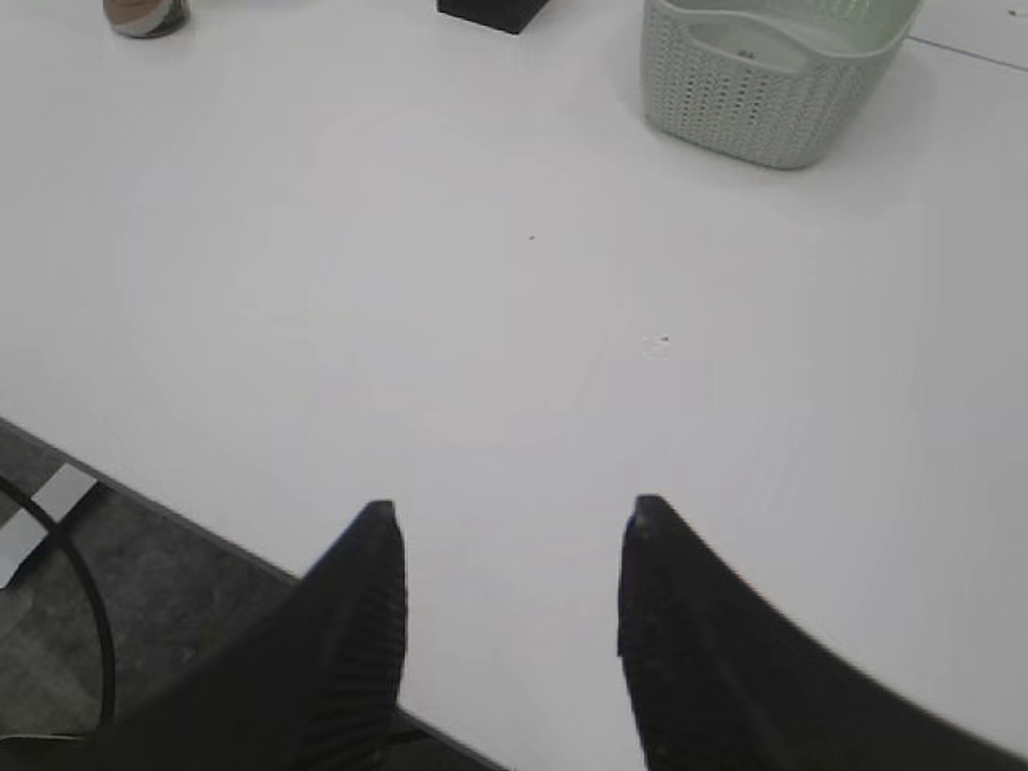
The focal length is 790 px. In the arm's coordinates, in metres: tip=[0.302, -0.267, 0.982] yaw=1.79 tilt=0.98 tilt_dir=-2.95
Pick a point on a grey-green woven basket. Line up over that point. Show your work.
Grey-green woven basket: pixel (768, 74)
Spot straight below the gripper: (477, 717)
Gap right in the picture ≈ 0.162 m
Gap up in the picture ≈ 0.328 m
Picture right, in the arm's axes = (cos(yaw), sin(yaw)) = (cos(1.79), sin(1.79)) = (-0.217, 0.976)
Picture up, in the arm's axes = (-sin(yaw), cos(yaw)) = (-0.976, -0.217)
Move = gap right * picture right + gap up * picture up = 0.162 * (-0.217, 0.976) + 0.328 * (-0.976, -0.217) = (-0.355, 0.087) m
Goal = tip + move = (0.302, -0.267) + (-0.355, 0.087) = (-0.053, -0.180) m
Length of the move = sqrt((-0.355)^2 + 0.087^2) = 0.366 m
Lined up before the move (within 0.02 m)? 0.366 >= 0.02, so no
